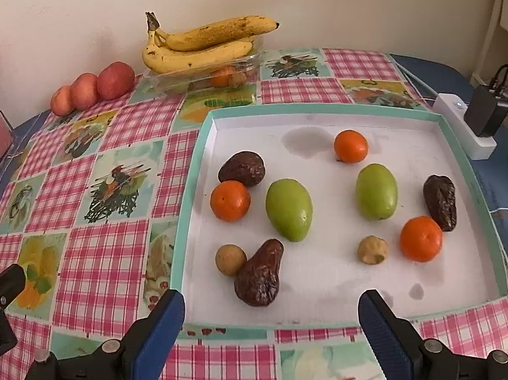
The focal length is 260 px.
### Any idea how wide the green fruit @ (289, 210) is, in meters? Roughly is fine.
0.04 meters

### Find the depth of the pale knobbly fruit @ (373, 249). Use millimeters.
194 millimeters

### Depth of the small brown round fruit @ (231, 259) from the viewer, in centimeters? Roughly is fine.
20 centimeters

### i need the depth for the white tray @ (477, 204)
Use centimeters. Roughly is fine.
21 centimeters

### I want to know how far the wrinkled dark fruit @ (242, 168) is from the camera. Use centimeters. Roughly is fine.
23 centimeters

